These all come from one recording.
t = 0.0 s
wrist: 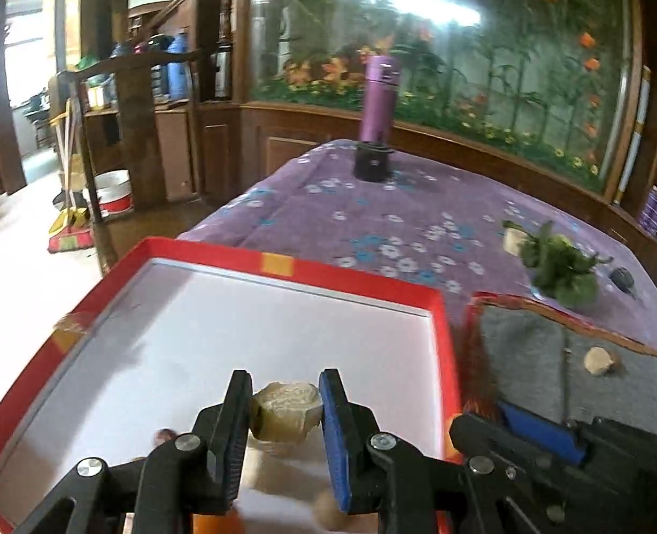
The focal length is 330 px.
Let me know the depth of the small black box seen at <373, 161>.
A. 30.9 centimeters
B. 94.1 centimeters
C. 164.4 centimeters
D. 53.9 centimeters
D

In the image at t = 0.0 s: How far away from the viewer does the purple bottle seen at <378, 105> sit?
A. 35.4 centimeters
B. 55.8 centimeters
B

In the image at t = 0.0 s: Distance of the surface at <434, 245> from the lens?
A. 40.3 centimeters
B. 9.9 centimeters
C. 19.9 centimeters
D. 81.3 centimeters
A

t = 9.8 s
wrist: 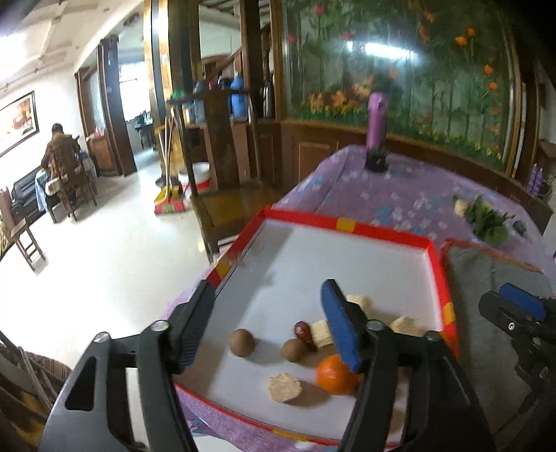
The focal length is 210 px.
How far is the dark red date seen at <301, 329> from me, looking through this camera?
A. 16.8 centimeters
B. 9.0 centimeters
A

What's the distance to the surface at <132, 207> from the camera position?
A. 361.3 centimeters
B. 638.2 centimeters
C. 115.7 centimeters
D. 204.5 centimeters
D

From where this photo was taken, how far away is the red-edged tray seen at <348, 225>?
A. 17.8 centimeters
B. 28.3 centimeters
B

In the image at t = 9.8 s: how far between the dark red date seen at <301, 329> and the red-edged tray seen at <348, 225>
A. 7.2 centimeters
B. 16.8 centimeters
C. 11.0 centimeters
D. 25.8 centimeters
B

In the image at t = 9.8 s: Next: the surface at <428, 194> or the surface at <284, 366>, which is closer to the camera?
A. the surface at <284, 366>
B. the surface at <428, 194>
A

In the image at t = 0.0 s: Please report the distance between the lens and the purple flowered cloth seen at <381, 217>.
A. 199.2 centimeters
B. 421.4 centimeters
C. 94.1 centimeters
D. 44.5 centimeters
D

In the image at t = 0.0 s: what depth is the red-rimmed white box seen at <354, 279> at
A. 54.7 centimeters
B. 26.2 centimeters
B

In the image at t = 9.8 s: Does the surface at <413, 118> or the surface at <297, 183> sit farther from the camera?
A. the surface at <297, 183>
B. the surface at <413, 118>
A

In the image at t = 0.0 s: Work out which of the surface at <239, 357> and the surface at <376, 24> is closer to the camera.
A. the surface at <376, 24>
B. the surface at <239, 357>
B

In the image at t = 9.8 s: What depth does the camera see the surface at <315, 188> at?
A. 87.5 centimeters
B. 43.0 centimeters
B

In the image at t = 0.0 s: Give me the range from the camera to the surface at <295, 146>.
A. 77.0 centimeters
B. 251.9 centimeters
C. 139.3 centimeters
C

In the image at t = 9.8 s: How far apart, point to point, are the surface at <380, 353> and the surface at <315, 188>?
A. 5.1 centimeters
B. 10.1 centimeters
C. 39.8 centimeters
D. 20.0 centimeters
C

